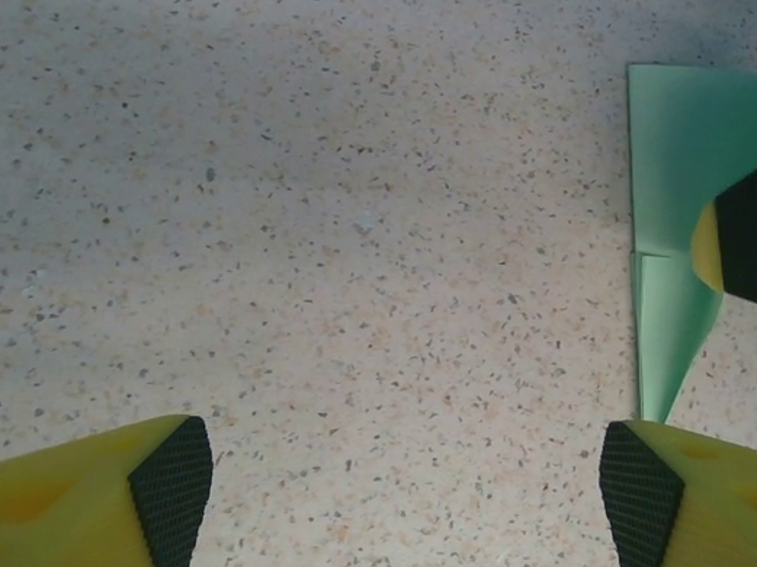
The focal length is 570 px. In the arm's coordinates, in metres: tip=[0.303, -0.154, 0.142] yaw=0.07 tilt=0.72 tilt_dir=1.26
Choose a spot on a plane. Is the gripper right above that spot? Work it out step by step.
Plane: at (682, 181)
Going straight down, the gripper lands at: (300, 388)
Gap right in the picture ~ 0.185 m
Gap up in the picture ~ 0.098 m
Picture right, in the arm's axes = (cos(yaw), sin(yaw)) = (cos(0.07), sin(0.07)) = (0.998, 0.070)
Picture up, in the arm's axes = (-sin(yaw), cos(yaw)) = (-0.070, 0.998)
Move = gap right * picture right + gap up * picture up = 0.185 * (0.998, 0.070) + 0.098 * (-0.070, 0.998) = (0.178, 0.111) m
Target = tip + move = (0.303, -0.154) + (0.178, 0.111) = (0.481, -0.043) m
Length of the move = sqrt(0.178**2 + 0.111**2) = 0.210 m
Lined up (within 0.02 m)? 0.210 >= 0.02, so no
